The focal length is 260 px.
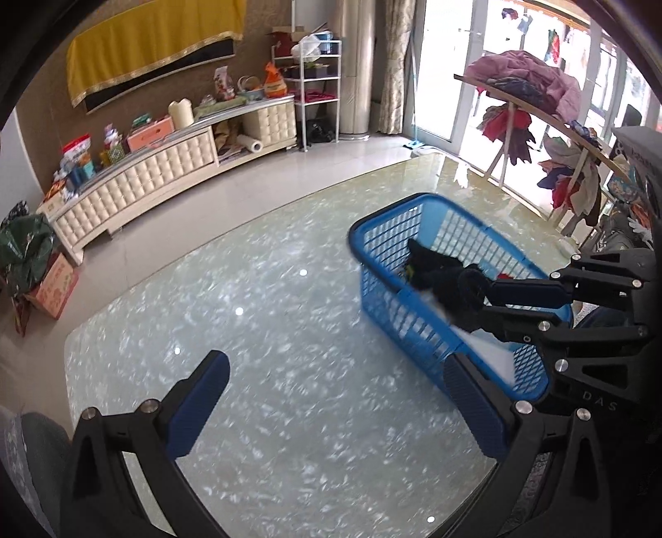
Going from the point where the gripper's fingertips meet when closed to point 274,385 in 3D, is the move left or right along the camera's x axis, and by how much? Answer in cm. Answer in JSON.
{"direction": "left", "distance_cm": 7.2}

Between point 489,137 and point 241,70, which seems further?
point 241,70

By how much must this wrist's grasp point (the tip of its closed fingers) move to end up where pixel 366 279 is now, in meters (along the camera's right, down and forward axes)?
(0.039, -0.031, 0.165)

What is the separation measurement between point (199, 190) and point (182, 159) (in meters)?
0.226

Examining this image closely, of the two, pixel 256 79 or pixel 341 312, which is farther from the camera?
pixel 256 79

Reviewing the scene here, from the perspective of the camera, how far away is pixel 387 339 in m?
0.325

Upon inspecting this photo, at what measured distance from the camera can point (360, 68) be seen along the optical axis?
4.347 ft

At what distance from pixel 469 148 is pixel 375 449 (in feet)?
6.557

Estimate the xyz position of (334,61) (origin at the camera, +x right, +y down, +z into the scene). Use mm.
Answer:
(6, -1405, 1219)

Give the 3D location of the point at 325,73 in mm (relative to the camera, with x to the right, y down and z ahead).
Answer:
(-49, -1298, 1244)

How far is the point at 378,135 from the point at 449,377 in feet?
7.018

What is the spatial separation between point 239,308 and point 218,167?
1.301m

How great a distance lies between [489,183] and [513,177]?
4.073 feet

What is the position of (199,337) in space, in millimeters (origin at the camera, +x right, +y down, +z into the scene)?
(-190, 87, 317)

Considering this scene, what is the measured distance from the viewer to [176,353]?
0.299 m

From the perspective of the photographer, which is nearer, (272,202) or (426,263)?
(426,263)

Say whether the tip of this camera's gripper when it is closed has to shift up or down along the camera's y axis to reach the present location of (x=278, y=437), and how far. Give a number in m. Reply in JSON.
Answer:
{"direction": "down", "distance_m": 0.147}

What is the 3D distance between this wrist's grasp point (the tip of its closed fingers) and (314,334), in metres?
0.205

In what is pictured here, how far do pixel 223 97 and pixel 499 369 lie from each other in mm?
1638

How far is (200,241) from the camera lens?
3.380ft

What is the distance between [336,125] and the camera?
63.31 inches

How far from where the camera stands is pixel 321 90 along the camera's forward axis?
1.506 metres

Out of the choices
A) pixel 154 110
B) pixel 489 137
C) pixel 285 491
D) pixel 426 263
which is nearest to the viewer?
pixel 285 491

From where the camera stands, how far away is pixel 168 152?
101.8 cm

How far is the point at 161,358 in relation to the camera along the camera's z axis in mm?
291

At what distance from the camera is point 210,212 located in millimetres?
1157

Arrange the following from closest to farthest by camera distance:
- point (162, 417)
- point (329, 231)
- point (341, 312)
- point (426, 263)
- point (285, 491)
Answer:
point (162, 417) → point (285, 491) → point (426, 263) → point (341, 312) → point (329, 231)
